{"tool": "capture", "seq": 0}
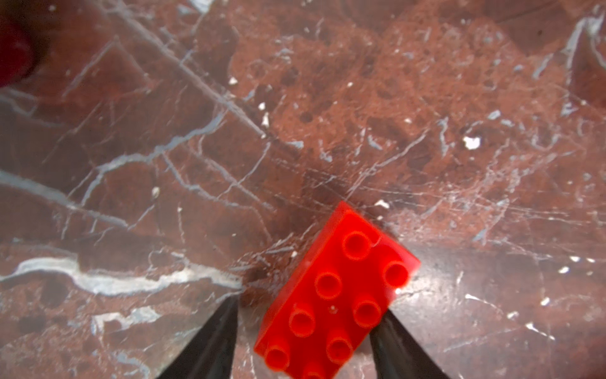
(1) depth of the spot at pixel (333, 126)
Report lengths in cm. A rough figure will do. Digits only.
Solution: 9
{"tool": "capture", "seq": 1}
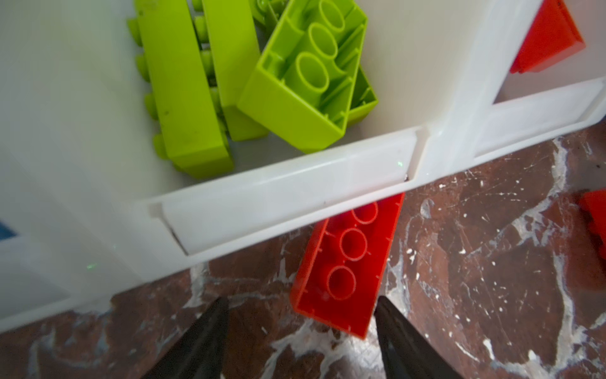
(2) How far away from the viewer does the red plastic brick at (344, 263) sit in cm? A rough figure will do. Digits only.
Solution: 9
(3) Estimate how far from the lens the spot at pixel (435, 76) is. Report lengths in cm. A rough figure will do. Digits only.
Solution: 7
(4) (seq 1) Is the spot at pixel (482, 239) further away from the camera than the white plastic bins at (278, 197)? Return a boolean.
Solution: true
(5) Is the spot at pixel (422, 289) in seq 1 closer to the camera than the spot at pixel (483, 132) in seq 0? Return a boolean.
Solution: false
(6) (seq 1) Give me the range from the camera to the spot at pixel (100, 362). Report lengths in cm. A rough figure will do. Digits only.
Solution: 9
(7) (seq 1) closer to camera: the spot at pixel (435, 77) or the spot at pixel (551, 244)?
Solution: spot at pixel (435, 77)
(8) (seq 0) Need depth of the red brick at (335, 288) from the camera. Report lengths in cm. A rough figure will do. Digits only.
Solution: 7
